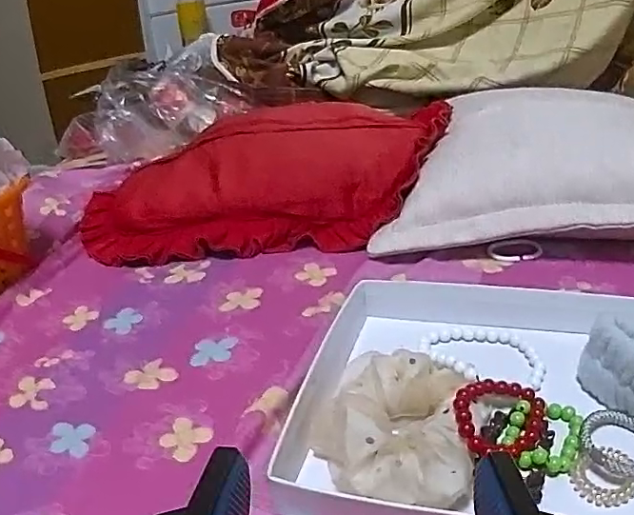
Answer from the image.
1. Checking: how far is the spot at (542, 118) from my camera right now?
about 56.7 centimeters
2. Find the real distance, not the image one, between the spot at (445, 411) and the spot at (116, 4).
about 129.8 centimeters
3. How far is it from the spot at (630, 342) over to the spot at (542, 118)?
about 31.3 centimeters
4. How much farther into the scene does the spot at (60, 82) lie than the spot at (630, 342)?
about 105.9 centimeters
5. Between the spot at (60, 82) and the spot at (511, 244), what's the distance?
about 127.8 centimeters
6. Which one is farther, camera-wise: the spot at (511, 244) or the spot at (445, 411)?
the spot at (511, 244)
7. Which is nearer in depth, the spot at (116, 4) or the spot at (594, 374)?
the spot at (594, 374)
